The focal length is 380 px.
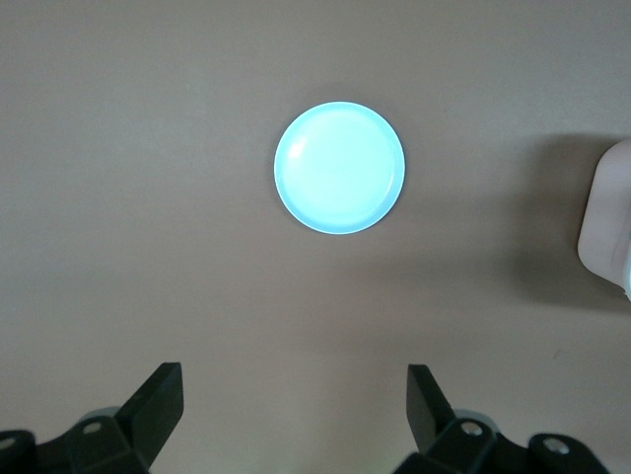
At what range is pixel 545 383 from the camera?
0.614m

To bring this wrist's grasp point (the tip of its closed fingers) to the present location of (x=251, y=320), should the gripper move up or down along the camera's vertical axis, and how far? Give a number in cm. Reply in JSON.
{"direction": "down", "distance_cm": 6.4}

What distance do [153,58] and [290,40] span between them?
199 mm

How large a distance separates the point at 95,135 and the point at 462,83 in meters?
0.542

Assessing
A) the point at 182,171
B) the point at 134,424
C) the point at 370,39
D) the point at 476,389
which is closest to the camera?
the point at 134,424

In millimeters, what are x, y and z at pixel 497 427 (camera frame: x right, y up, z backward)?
(297, -309, -631)

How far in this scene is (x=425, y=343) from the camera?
1.996ft

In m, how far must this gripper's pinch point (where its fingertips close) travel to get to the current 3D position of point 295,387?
0.502

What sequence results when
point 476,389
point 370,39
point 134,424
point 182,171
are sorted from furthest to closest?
point 476,389, point 182,171, point 370,39, point 134,424

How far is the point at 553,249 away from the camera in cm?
57.3

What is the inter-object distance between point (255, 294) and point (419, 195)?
0.966ft

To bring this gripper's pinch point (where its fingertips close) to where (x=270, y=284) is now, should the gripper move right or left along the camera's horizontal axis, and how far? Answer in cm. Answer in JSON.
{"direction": "left", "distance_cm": 6.5}

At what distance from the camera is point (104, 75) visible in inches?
21.67

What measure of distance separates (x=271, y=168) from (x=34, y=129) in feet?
1.189

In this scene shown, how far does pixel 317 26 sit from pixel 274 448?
2.208ft

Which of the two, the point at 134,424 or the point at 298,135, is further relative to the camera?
the point at 298,135

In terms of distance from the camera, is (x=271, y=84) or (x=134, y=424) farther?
(x=271, y=84)

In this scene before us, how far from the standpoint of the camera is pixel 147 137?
56.5 centimetres

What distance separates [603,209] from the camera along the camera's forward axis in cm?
50.1

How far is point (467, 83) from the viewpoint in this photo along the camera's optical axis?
1.753ft

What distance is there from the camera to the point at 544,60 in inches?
20.65

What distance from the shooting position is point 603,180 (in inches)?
20.10

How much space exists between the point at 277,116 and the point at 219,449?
566mm

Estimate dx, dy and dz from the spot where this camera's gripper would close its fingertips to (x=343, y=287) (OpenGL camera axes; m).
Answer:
(0.049, -0.010, -0.432)

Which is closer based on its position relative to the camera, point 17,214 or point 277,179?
point 277,179

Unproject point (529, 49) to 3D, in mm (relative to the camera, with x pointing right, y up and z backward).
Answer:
(292, 264, -523)

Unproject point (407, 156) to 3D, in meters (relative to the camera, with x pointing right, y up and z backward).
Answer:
(0.130, 0.123, -0.557)
